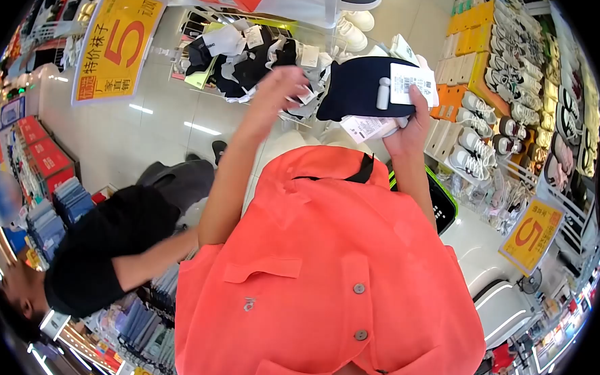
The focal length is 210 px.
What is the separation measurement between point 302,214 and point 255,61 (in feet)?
1.643

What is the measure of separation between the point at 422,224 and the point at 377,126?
0.532 feet

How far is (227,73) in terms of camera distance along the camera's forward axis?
572mm

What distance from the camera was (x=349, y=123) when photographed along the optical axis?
0.945 feet

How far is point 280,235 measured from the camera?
0.263 m

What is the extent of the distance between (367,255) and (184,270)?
27.8 centimetres

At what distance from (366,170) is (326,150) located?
0.326 ft

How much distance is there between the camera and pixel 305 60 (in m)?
0.579

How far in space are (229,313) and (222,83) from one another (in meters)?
0.681

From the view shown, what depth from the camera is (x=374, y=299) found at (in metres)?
0.179

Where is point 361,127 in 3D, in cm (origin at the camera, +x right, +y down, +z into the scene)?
(9.2, -8.8, 29.1)

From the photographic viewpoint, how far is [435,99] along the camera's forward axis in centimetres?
25.7

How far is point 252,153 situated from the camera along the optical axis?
0.307 meters

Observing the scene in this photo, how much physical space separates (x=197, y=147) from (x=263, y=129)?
4.644ft

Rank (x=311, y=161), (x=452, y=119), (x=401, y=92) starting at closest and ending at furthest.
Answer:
(x=401, y=92) < (x=311, y=161) < (x=452, y=119)

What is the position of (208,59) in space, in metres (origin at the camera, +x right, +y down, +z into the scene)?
(-0.294, -0.418, 0.535)

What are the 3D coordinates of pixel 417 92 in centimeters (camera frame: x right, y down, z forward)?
(16.4, -13.2, 23.3)

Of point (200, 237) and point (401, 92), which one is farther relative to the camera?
point (200, 237)

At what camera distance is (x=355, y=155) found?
42.7cm

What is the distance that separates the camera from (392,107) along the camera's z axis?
25.2 cm

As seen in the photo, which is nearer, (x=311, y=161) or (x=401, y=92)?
(x=401, y=92)

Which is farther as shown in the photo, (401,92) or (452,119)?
(452,119)

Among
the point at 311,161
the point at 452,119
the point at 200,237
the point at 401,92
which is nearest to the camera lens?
the point at 401,92
